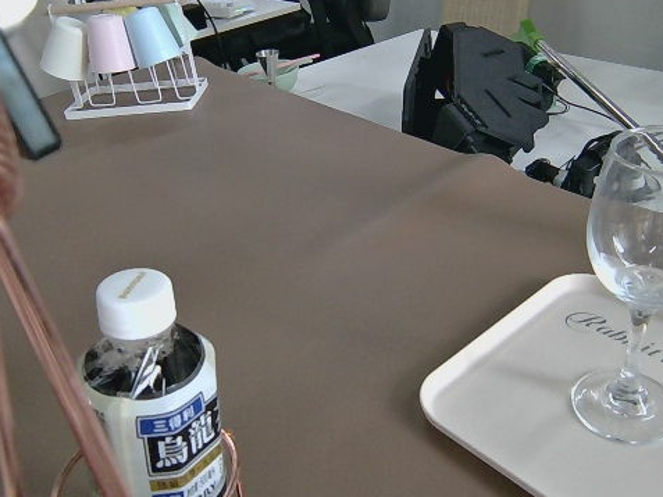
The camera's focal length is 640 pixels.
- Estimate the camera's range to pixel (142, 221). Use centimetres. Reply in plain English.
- The distance between the camera and pixel (142, 221) comes out to 76.7 cm.
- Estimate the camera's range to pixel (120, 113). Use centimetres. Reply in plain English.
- The distance between the camera and pixel (120, 113) comes out to 110.1 cm.
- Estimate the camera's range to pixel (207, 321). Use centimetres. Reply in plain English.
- The distance between the camera and pixel (207, 321) comes out to 59.0 cm.
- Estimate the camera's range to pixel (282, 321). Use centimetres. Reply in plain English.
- The distance between the camera and pixel (282, 321) comes out to 57.8 cm.
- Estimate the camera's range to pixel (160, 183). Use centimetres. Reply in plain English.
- The distance between the camera and pixel (160, 183) comes out to 84.8 cm.
